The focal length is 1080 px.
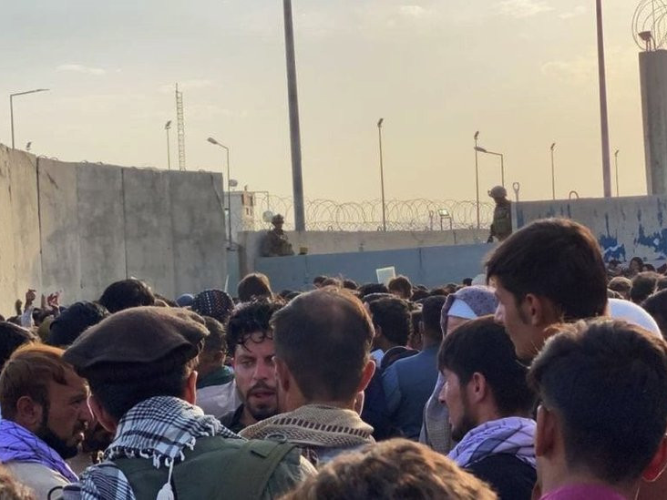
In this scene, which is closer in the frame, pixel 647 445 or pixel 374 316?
pixel 647 445

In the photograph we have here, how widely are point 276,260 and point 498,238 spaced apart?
10.3m

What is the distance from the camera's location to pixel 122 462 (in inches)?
102

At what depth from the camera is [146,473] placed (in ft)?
8.38

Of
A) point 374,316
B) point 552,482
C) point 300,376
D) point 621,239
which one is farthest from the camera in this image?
point 621,239

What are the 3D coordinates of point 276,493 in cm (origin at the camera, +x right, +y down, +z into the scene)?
(-13, 57, 252)

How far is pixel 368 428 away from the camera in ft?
10.0

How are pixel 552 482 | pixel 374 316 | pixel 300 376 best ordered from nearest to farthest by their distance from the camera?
pixel 552 482 → pixel 300 376 → pixel 374 316

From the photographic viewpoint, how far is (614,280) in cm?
925

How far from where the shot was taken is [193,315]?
3745 millimetres

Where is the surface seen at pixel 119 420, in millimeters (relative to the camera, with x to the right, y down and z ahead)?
(-547, 436, 2758)

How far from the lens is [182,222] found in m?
24.5

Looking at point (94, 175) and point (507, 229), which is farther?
point (94, 175)

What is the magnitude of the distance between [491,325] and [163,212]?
21215 millimetres

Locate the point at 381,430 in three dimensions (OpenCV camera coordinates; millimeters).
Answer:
(229, 863, 5156)

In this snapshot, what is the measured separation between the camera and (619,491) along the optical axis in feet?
7.79

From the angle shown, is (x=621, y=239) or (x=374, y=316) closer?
(x=374, y=316)

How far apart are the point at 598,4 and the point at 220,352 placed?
2390 centimetres

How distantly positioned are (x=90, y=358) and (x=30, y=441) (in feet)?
2.59

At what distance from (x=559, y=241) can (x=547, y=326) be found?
0.25 metres

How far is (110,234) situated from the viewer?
73.7ft

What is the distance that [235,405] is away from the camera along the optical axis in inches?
180

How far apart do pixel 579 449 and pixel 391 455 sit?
3.00 ft
